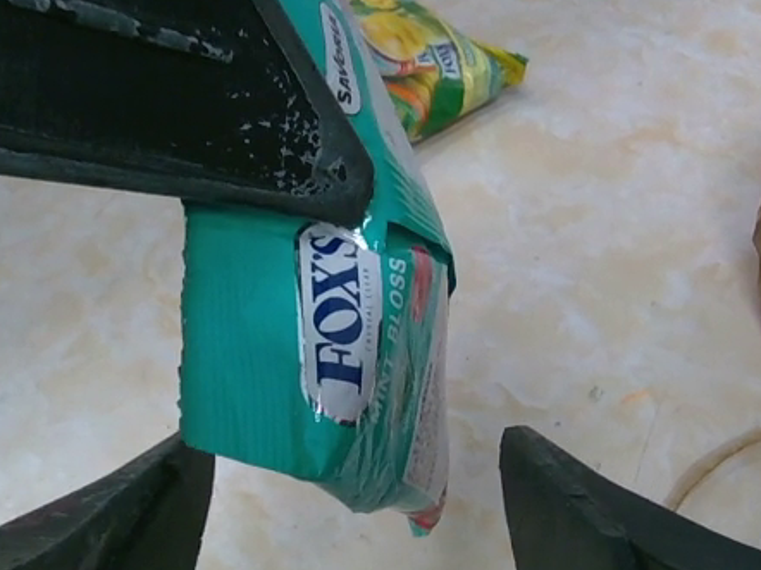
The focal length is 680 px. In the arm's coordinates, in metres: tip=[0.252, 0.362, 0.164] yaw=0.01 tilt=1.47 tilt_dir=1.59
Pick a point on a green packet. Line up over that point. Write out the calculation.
Green packet: at (314, 321)
Spot straight below the gripper: (356, 443)
Error right in the image ≈ -0.005 m
Error up in the image ≈ 0.000 m
Image right, in the arm's axes = (cos(yaw), sin(yaw)) = (cos(0.01), sin(0.01)) = (1.000, 0.010)
Image up, in the arm's axes = (-sin(yaw), cos(yaw)) = (-0.010, 1.000)
Move = error right * image right + error up * image up = -0.005 * (1.000, 0.010) + 0.000 * (-0.010, 1.000) = (-0.005, 0.000) m
New position = tip + move = (0.252, 0.362) + (-0.005, 0.000) = (0.247, 0.362) m
Distance to move = sqrt((-0.005)^2 + 0.000^2) = 0.005 m
Lined up before moving (within 0.02 m)? 0.005 < 0.02, so yes
